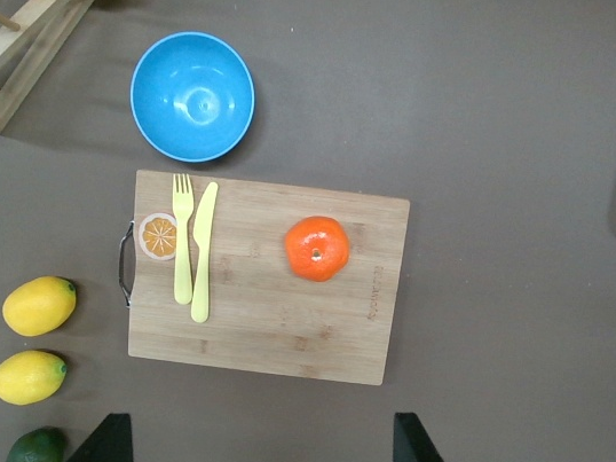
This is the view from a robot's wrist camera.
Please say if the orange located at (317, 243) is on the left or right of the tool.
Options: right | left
right

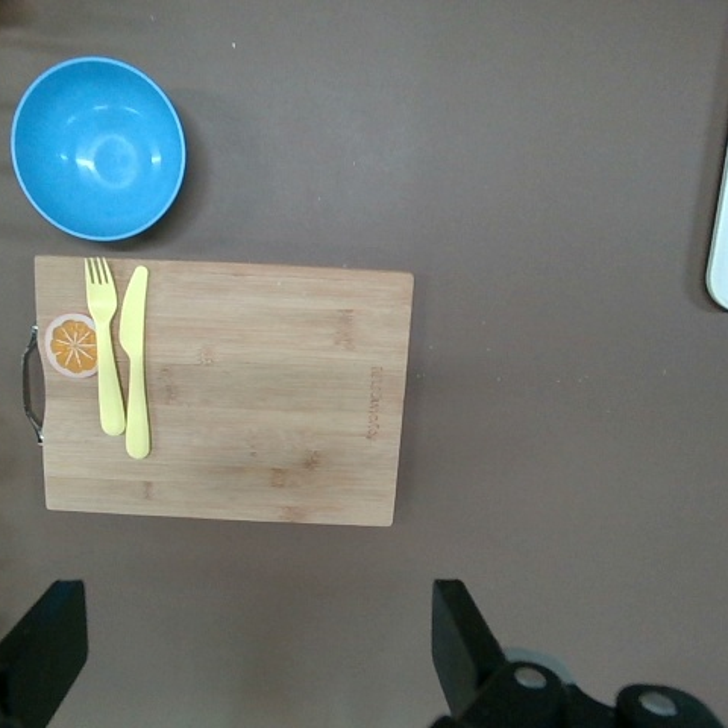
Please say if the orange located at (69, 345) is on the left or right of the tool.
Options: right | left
left

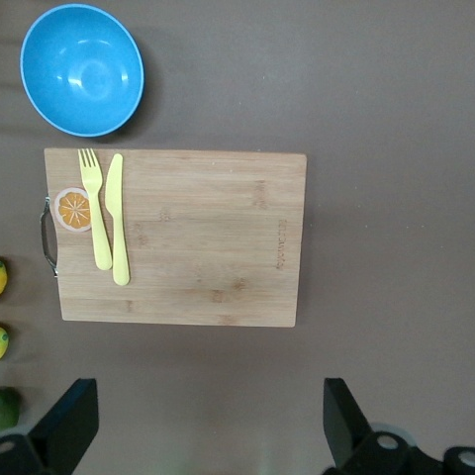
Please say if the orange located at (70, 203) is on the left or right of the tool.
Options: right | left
left

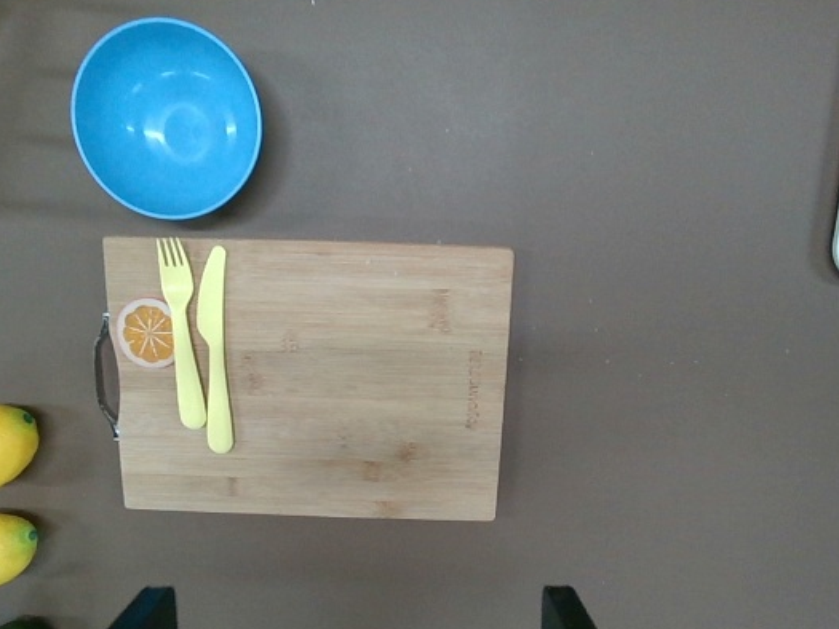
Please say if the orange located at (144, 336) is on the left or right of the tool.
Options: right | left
left

